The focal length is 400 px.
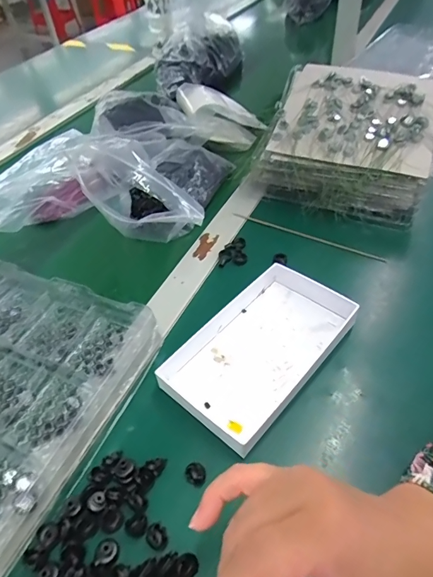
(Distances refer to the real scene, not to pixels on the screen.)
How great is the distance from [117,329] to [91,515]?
0.516ft

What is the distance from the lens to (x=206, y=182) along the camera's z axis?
0.555 metres

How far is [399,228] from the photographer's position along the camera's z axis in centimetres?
48.7

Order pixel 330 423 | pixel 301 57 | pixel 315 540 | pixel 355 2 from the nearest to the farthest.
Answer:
pixel 315 540 → pixel 330 423 → pixel 355 2 → pixel 301 57

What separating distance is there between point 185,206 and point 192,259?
2.82 inches

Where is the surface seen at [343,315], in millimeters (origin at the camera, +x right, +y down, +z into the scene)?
(126, 27, 400)

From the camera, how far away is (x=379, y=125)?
1.662ft

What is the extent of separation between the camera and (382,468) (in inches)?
12.14

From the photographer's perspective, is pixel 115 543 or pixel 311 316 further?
pixel 311 316

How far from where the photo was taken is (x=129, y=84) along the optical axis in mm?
890

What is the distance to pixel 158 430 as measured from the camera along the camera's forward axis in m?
0.337

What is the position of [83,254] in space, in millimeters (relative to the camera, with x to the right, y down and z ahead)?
(-193, -50, 583)

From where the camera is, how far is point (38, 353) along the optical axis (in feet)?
1.226

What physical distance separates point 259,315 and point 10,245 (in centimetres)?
37.9

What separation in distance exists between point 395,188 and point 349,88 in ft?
0.558

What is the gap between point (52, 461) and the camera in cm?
31.1

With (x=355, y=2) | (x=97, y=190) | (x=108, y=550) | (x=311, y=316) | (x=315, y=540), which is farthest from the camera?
(x=355, y=2)

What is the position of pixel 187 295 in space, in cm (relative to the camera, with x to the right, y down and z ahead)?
(-3.1, 0.7, 43.6)

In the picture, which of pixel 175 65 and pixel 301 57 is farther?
pixel 301 57

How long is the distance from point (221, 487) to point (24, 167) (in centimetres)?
60.9

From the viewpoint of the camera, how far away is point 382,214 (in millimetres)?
491

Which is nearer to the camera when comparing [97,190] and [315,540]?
[315,540]

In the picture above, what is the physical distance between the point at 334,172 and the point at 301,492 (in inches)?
15.30
